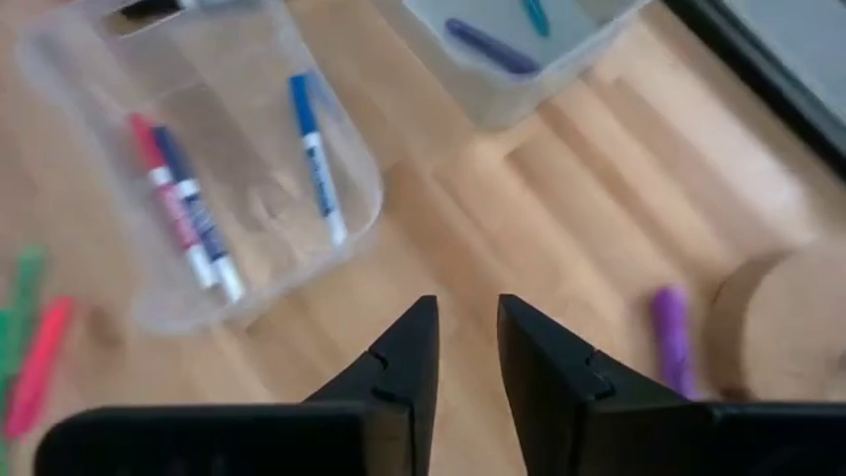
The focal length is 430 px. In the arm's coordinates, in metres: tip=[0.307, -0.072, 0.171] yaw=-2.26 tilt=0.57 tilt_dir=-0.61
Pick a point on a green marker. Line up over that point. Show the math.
Green marker: pixel (19, 329)
Spot straight below the gripper: (461, 324)
Error right in the image ≈ -0.287 m
Error up in the image ≈ -0.006 m
Image right, in the arm's axes = (cos(yaw), sin(yaw)) = (cos(-2.26), sin(-2.26)) = (-0.636, -0.772)
Image up, in the arm's axes = (-sin(yaw), cos(yaw)) = (0.772, -0.636)
Move = error right × image right + error up × image up = -0.287 × (-0.636, -0.772) + (-0.006) × (0.772, -0.636) = (0.178, 0.225) m
Target = tip + move = (0.307, -0.072) + (0.178, 0.225) = (0.485, 0.153) m
Length of the move = √(0.178² + 0.225²) = 0.287 m
Lined up already (within 0.02 m)? 0.287 ≥ 0.02, so no
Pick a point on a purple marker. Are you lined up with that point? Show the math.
Purple marker: pixel (668, 302)
Spot straight below the gripper: (461, 324)
Error right in the image ≈ 0.134 m
Error up in the image ≈ 0.015 m
Image right, in the arm's axes = (cos(yaw), sin(yaw)) = (cos(-2.26), sin(-2.26)) = (-0.636, -0.772)
Image up, in the arm's axes = (-sin(yaw), cos(yaw)) = (0.772, -0.636)
Move = error right × image right + error up × image up = 0.134 × (-0.636, -0.772) + 0.015 × (0.772, -0.636) = (-0.074, -0.113) m
Target = tip + move = (0.307, -0.072) + (-0.074, -0.113) = (0.233, -0.185) m
Length of the move = √((-0.074)² + (-0.113)²) = 0.135 m
Lined up (within 0.02 m)? 0.135 ≥ 0.02, so no
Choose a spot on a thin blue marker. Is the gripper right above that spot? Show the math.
Thin blue marker: pixel (312, 143)
Spot straight below the gripper: (461, 324)
Error right in the image ≈ -0.101 m
Error up in the image ≈ 0.121 m
Image right, in the arm's axes = (cos(yaw), sin(yaw)) = (cos(-2.26), sin(-2.26)) = (-0.636, -0.772)
Image up, in the arm's axes = (-sin(yaw), cos(yaw)) = (0.772, -0.636)
Move = error right × image right + error up × image up = -0.101 × (-0.636, -0.772) + 0.121 × (0.772, -0.636) = (0.158, 0.001) m
Target = tip + move = (0.307, -0.072) + (0.158, 0.001) = (0.465, -0.071) m
Length of the move = √(0.158² + 0.001²) = 0.158 m
Lined up (within 0.02 m)? 0.158 ≥ 0.02, so no
